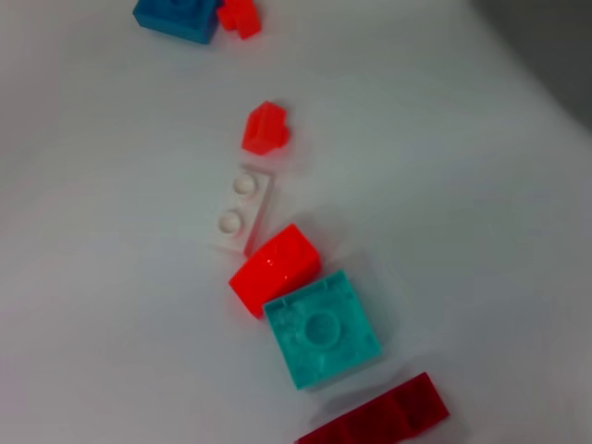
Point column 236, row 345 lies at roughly 20.1 cm from the camera.
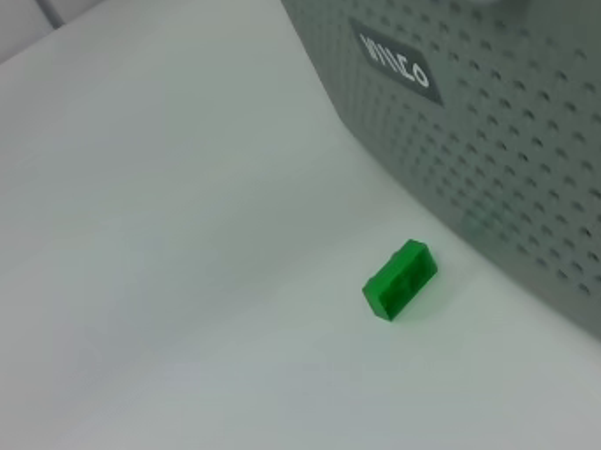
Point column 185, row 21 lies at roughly 70.9 cm from the camera.
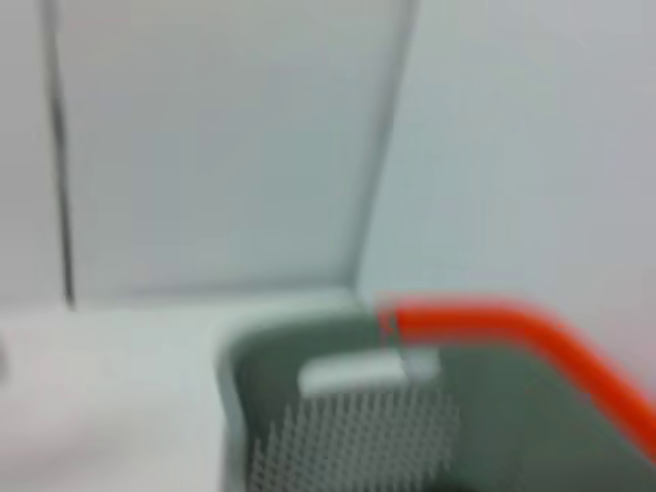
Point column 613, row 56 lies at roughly 44.0 cm from the camera.
